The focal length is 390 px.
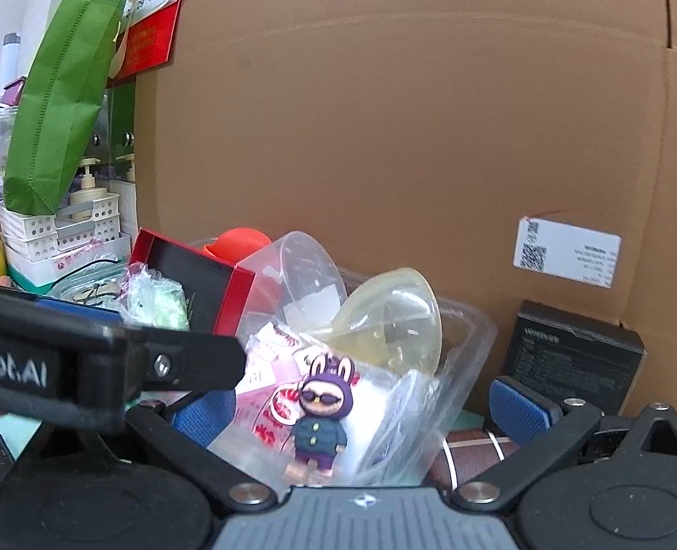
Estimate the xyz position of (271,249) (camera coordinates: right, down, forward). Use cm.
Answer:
(-4.9, -1.9, 28.7)

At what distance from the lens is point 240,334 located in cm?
24.4

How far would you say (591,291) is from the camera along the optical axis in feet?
0.834

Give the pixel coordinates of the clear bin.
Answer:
(465, 344)

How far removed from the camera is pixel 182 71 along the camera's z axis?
44.4 centimetres

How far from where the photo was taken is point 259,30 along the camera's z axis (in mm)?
359

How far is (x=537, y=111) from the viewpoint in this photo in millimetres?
241

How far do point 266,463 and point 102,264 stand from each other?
55.2cm

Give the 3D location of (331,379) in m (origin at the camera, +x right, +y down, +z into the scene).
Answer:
(-0.004, 0.056, 0.206)

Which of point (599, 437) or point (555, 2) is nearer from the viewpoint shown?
point (599, 437)

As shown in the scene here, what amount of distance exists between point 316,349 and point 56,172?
517mm

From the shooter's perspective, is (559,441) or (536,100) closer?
(559,441)

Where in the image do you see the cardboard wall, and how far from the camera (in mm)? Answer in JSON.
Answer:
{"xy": [407, 129], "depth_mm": 304}

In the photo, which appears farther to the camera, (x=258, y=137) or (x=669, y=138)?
(x=258, y=137)

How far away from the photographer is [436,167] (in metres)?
0.300

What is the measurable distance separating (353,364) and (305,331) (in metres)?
0.045

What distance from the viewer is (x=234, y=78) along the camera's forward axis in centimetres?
39.6

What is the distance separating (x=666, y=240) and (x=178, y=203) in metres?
0.557

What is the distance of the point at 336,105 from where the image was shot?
0.334 meters
